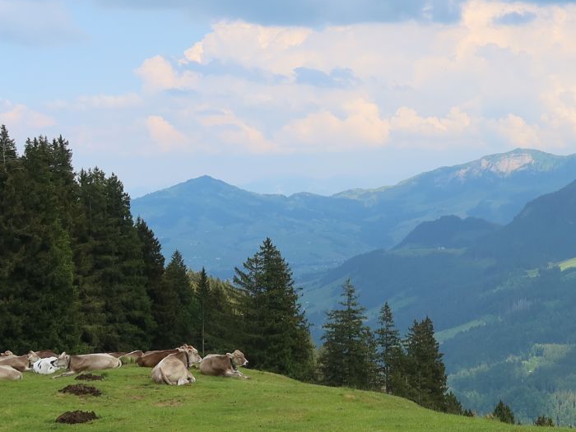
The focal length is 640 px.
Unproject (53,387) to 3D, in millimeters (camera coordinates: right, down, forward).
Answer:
(-11466, 8400, 30744)

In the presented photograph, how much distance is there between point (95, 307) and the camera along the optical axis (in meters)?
61.7

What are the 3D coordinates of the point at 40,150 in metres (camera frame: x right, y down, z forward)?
(-23.34, -6.21, 59.66)

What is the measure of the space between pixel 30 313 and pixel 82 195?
794 inches

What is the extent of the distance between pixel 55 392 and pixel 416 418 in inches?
643

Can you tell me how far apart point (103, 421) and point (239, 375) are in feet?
45.1

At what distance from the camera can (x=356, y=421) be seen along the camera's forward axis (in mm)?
23955

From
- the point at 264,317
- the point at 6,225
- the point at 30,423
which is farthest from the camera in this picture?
the point at 264,317

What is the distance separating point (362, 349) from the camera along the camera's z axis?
7696 cm

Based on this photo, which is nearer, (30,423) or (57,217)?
(30,423)

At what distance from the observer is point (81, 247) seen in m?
62.9

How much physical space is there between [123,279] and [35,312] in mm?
19726

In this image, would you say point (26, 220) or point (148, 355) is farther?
point (26, 220)

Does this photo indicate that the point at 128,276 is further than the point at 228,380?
Yes

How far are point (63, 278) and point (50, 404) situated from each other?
25.4m

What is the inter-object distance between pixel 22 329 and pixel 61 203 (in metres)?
13.6

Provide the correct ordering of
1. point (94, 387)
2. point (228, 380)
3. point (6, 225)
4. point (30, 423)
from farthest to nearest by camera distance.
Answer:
point (6, 225) → point (228, 380) → point (94, 387) → point (30, 423)

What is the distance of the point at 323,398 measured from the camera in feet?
99.6

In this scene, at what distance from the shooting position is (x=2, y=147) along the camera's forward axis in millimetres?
59766

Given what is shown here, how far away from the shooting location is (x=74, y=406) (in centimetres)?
2644

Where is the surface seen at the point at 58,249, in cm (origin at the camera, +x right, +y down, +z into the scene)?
(-1858, 273, 5104)

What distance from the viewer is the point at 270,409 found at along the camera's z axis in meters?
26.3

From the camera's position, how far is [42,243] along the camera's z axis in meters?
50.5
